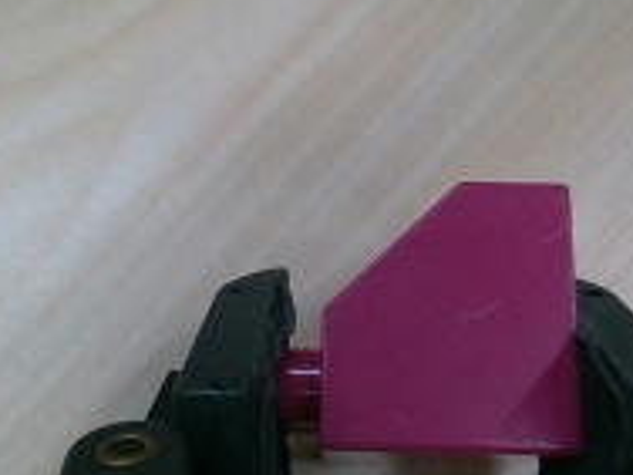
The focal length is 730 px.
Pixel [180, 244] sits 126mm from the camera.
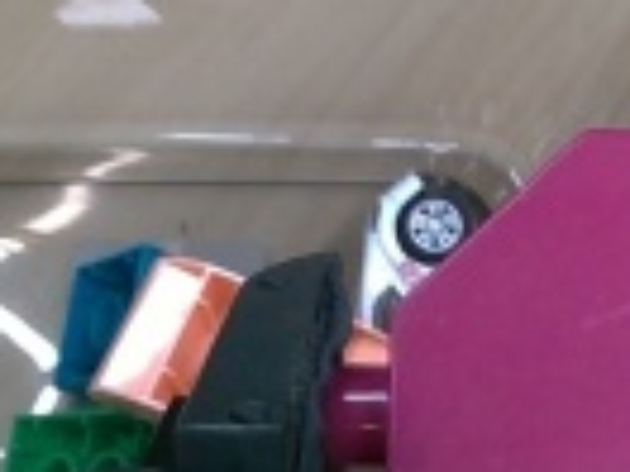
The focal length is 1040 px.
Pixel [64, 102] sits 293mm from the camera.
